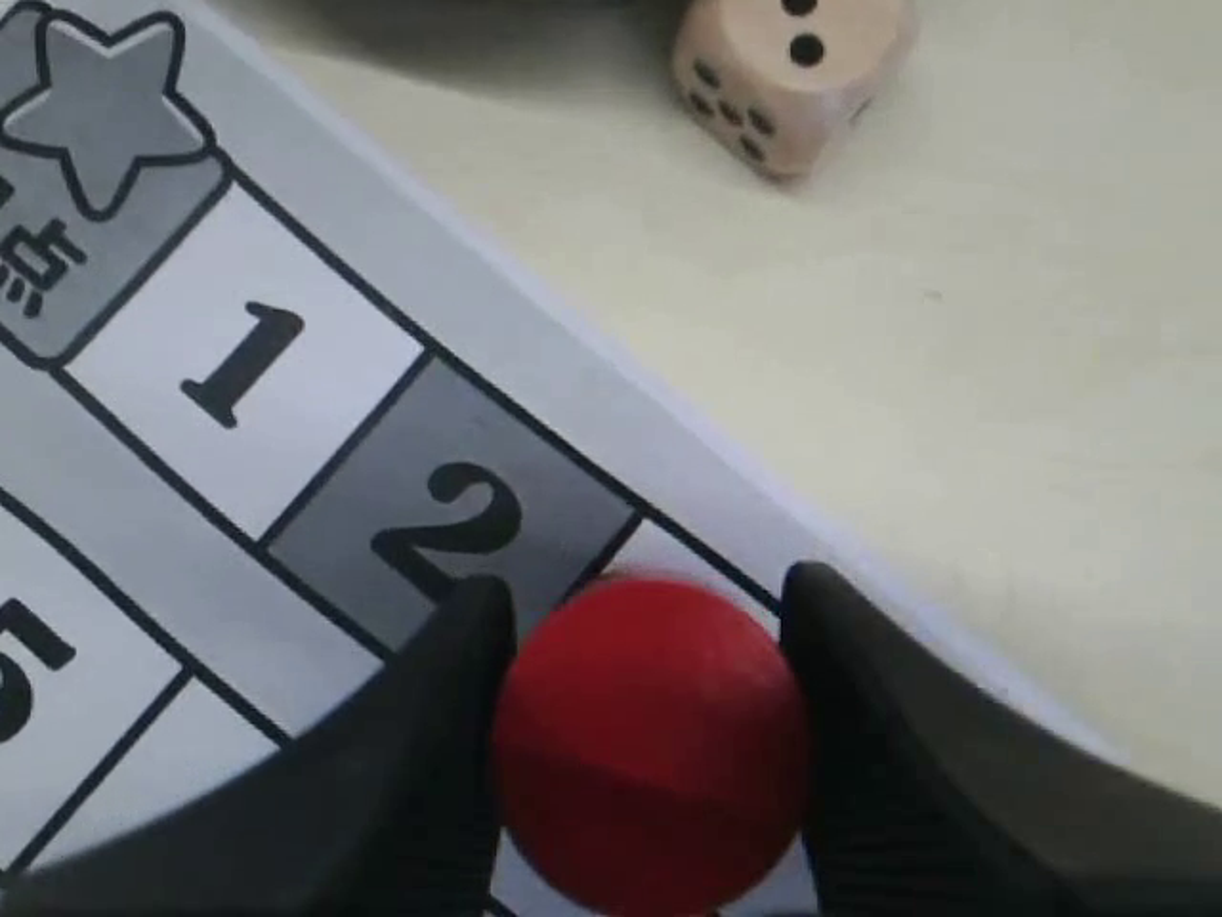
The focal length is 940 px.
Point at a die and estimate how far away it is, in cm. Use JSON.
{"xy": [774, 75], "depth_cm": 13.9}
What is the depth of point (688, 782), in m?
0.094
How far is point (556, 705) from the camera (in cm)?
9.6
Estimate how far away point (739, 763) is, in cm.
9.5
